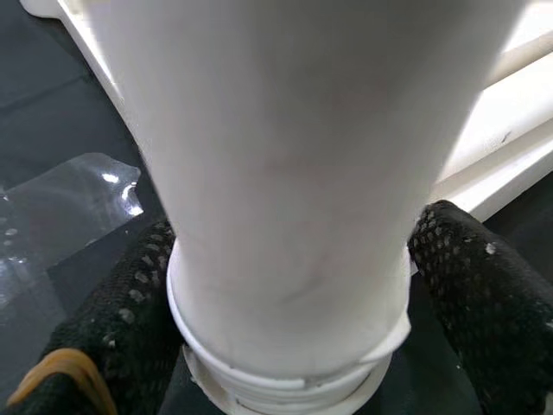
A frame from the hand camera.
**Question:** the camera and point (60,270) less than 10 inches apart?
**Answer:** Yes

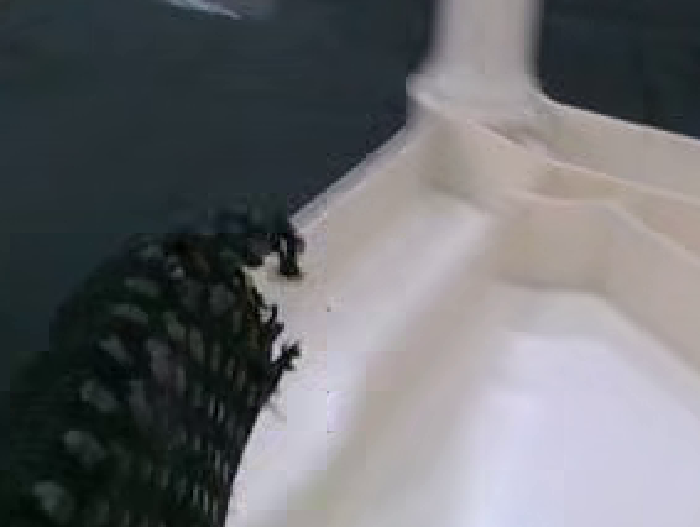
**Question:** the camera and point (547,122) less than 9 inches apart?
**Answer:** No

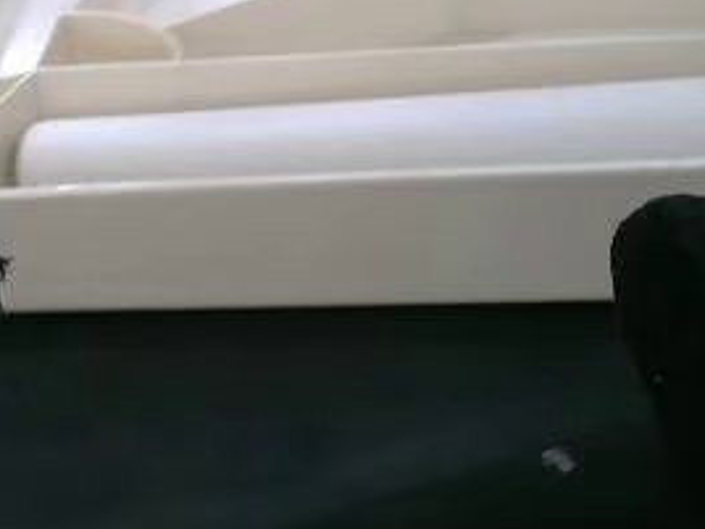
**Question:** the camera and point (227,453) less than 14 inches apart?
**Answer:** Yes

